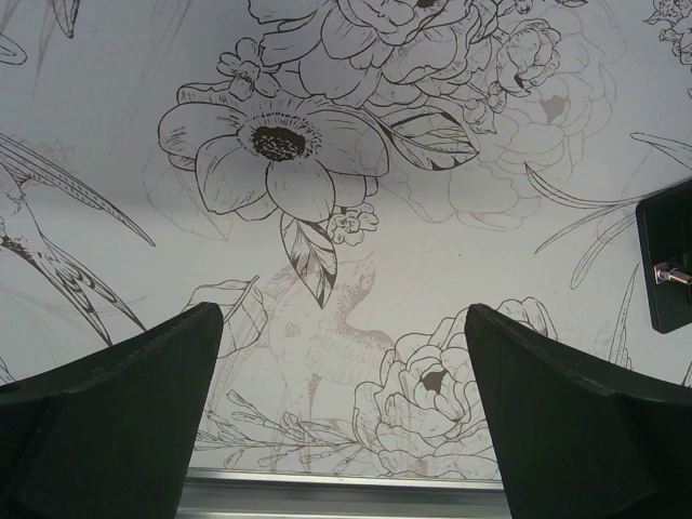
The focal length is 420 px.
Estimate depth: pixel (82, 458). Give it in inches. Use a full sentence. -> The range from the camera to pixel (82, 458) is 3.0 inches.
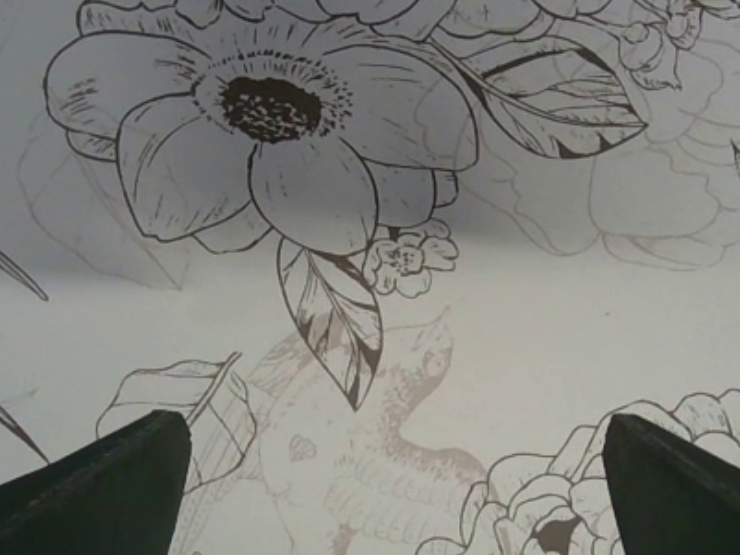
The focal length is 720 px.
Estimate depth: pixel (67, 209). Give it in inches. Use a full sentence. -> The range from the camera to pixel (67, 209) is 7.1 inches.
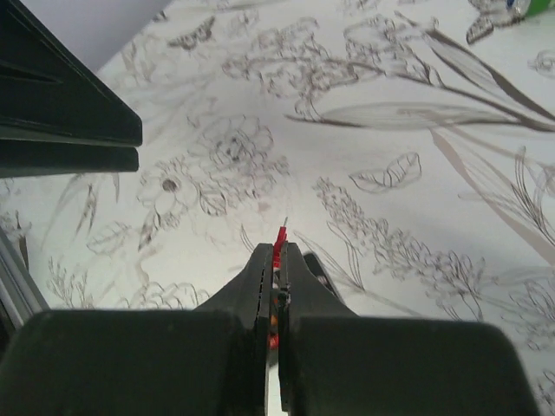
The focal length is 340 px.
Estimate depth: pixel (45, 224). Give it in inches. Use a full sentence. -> The range from the camera to pixel (45, 224) is 17.3 inches.
